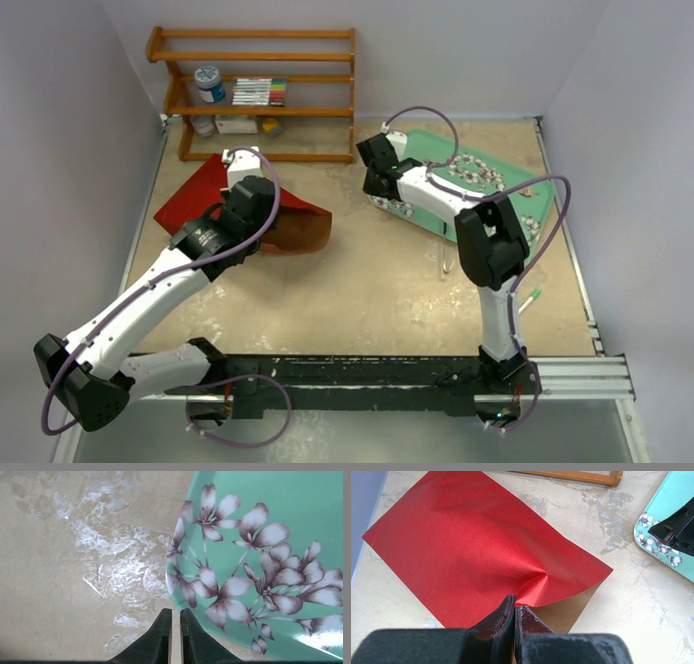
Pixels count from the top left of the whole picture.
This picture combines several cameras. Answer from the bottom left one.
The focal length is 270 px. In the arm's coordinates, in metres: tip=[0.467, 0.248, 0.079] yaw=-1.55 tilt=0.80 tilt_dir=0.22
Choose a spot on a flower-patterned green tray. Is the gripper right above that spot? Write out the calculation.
Flower-patterned green tray: pixel (310, 506)
Going straight down, the gripper lands at: (191, 598)
Gap right in the picture ≈ 0.080 m
Gap up in the picture ≈ 0.063 m
Picture right, in the arm's axes = (cos(yaw), sin(yaw)) = (cos(-1.55), sin(-1.55)) = (0.021, -1.000)
Picture up, in the arm's axes = (-sin(yaw), cos(yaw)) = (1.000, 0.021)
Move = gap right × picture right + gap up × picture up = 0.080 × (0.021, -1.000) + 0.063 × (1.000, 0.021) = (0.065, -0.079) m
Goal = tip + move = (0.467, 0.248) + (0.065, -0.079) = (0.532, 0.169) m
Length of the move = √(0.065² + (-0.079)²) = 0.102 m
Lined up (within 0.02 m)? 0.102 ≥ 0.02, so no
